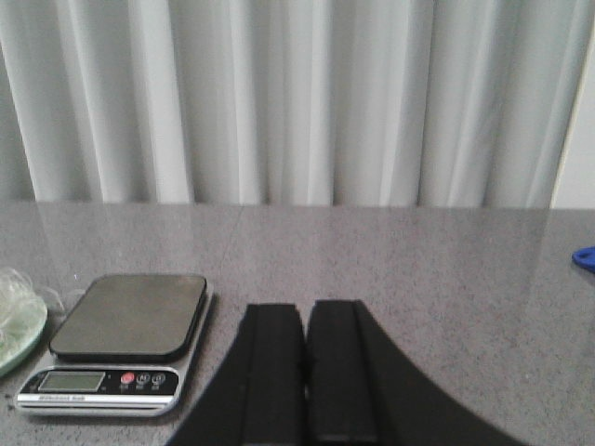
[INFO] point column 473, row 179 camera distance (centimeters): 83.0
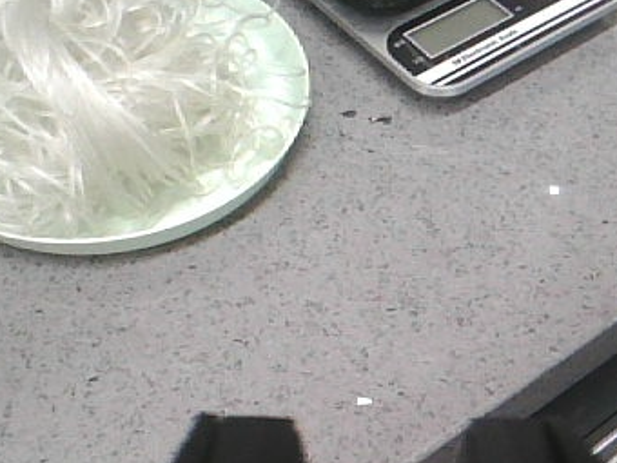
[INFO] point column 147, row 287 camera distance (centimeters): 36.8
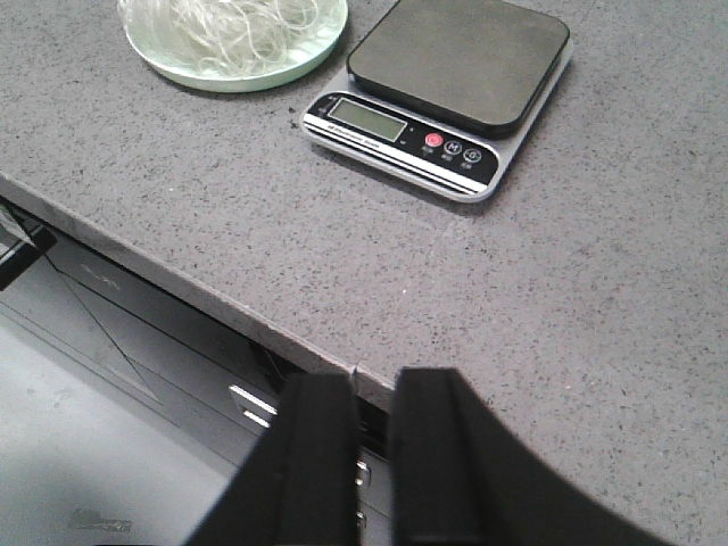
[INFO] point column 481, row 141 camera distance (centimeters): 38.7
